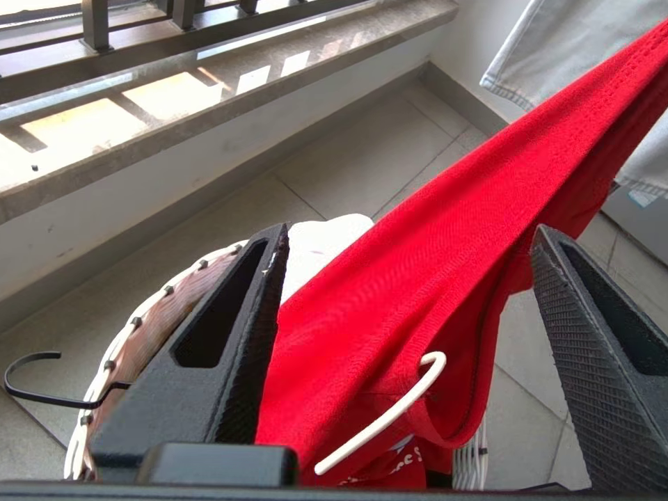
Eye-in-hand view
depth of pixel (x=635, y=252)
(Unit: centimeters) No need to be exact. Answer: About 137 cm
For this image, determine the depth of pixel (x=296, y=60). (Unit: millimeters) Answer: About 822 mm
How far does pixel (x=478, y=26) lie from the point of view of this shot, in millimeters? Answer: About 1287 mm
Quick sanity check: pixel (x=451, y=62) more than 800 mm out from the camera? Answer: Yes
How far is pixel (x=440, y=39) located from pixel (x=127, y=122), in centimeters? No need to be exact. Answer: About 106 cm
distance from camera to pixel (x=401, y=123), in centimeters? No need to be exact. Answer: About 129 cm
